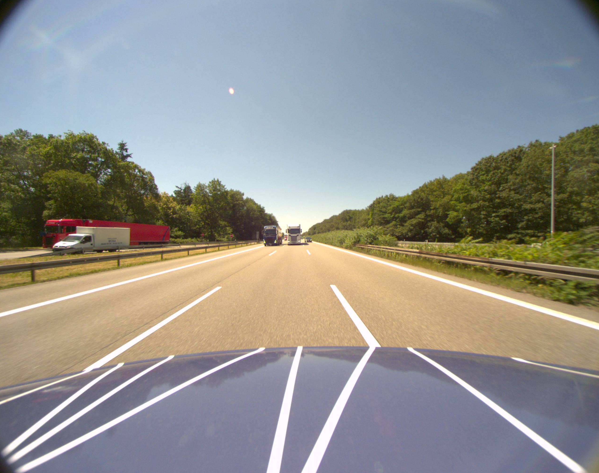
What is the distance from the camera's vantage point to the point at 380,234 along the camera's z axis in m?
20.0

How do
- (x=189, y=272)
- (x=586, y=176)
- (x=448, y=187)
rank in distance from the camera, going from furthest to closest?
(x=448, y=187) > (x=586, y=176) > (x=189, y=272)

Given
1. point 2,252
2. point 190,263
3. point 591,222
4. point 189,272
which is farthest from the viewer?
point 591,222

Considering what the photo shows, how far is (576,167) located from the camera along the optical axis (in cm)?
3661

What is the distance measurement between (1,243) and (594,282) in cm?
5644

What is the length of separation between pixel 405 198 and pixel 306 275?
77.2 m

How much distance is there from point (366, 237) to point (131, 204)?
43.6 metres

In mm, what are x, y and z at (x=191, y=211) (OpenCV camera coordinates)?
(-34852, -7993, 69382)

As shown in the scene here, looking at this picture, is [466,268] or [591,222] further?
[591,222]

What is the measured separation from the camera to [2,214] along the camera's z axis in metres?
47.8

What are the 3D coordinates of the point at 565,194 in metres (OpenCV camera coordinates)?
(45.25, -7.06, 36.24)

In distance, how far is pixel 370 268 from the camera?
34.2ft

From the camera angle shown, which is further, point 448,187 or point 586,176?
point 448,187

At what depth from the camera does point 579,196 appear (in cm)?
3517

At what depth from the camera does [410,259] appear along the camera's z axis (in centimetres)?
1167

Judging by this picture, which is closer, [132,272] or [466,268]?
[466,268]

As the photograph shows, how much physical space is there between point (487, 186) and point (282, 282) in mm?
58024

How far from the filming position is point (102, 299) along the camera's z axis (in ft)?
20.0

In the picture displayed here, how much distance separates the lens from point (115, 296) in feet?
21.2

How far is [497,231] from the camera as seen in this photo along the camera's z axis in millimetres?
48952

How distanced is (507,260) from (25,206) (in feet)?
182

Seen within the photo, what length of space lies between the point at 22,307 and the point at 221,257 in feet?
41.5

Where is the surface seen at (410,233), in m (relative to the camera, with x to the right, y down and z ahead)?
(36.51, -0.83, 69.90)
